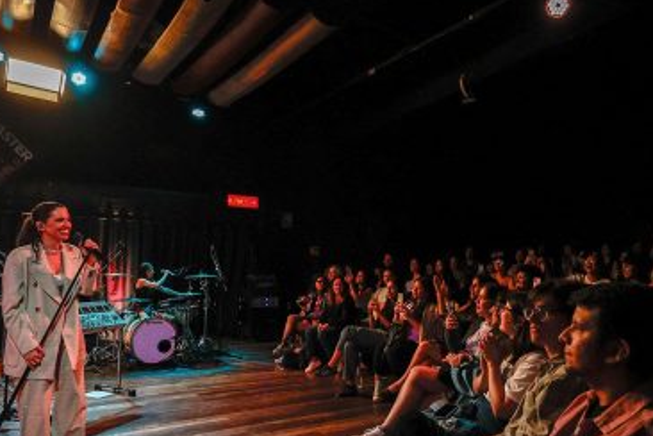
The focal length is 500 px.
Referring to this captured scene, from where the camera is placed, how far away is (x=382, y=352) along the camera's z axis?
5.67 meters

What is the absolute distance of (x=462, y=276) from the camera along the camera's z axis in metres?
7.75

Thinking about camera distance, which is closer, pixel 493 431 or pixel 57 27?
pixel 493 431

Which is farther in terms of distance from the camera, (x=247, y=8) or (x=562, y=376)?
(x=247, y=8)

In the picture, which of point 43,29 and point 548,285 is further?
point 43,29

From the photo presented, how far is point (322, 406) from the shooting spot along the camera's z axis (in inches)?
195

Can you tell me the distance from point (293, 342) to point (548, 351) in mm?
6153

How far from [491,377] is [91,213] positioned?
7696mm

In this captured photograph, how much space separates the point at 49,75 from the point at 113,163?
175 cm

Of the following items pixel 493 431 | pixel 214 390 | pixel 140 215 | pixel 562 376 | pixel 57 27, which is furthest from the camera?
pixel 140 215

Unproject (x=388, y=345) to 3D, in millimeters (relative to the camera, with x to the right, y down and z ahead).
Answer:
(705, 1463, 5620)

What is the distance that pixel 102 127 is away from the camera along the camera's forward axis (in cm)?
860

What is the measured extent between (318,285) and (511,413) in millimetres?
5241

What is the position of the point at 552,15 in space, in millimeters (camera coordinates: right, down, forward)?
(2248, -2000, 5095)

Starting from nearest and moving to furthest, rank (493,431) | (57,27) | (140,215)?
(493,431), (57,27), (140,215)

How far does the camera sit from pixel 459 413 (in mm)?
2987

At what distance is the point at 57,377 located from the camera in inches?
116

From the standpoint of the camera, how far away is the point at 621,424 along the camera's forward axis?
116 cm

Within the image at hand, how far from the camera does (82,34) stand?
6852 millimetres

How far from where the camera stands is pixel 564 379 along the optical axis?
2033 millimetres

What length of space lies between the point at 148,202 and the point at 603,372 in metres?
8.91

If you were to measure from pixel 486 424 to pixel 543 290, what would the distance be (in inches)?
35.0

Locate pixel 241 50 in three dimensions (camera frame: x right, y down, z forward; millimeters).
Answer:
(-1138, -2229, 6874)
